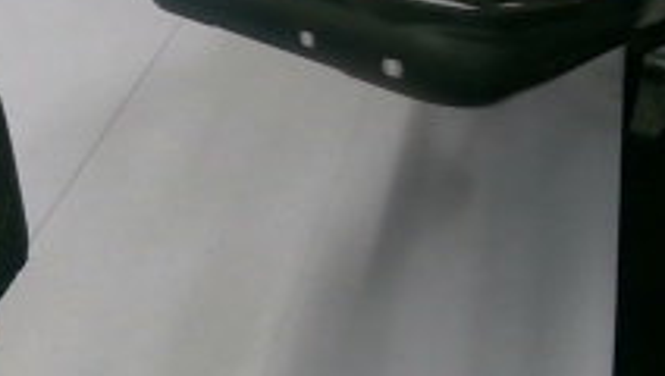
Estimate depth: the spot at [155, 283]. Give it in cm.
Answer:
About 22.9 centimeters from the camera.
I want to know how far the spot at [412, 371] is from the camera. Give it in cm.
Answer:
I'd say 22.2 centimeters.
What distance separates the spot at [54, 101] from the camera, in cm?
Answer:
27.0 centimeters from the camera.
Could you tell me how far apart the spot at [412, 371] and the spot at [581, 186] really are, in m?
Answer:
0.111 meters or so.
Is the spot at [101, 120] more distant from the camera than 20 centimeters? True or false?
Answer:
true
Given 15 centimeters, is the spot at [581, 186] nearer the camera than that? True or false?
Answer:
false
